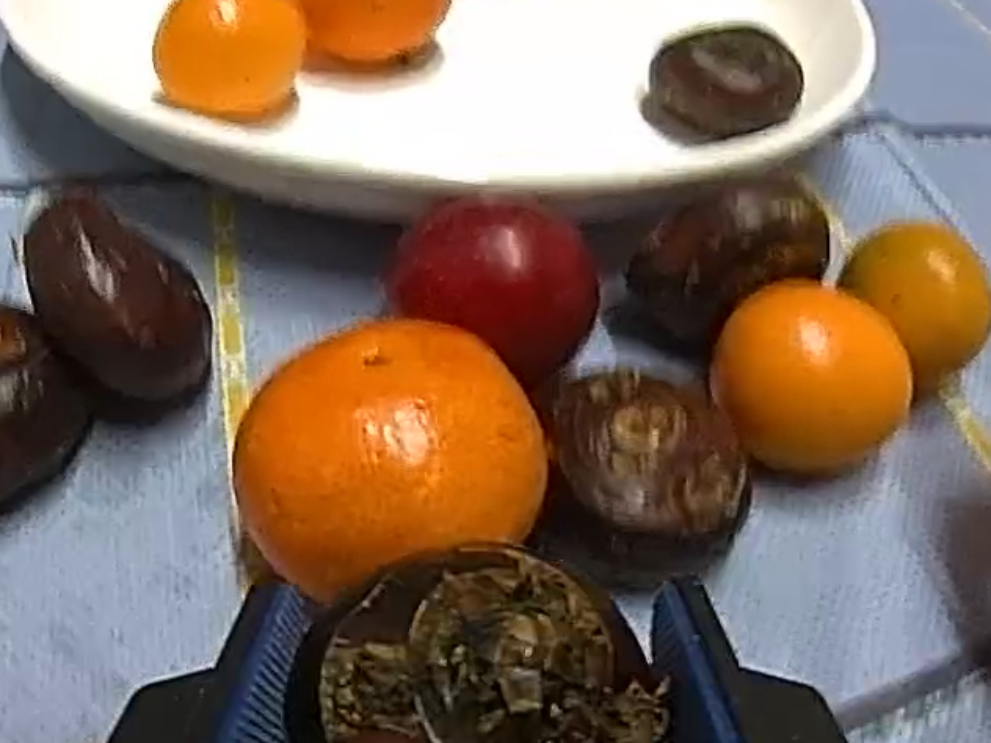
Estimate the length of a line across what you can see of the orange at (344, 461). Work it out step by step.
Actual span ≈ 4.5 cm
Endpoints: (236, 494), (530, 405)
Span in pixels = √((530 - 236)² + (494 - 405)²) = 307 px
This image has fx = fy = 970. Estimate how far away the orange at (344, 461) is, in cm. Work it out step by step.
Distance = focal length · actual span / span in pixels = 970 · 4.5 / 307 = 14.2 cm
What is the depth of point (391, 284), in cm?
17.2
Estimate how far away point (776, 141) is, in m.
0.20
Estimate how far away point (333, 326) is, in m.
0.20
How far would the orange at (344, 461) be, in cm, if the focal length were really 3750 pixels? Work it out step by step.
Distance = focal length · actual span / span in pixels = 3750 · 4.5 / 307 = 55.0 cm
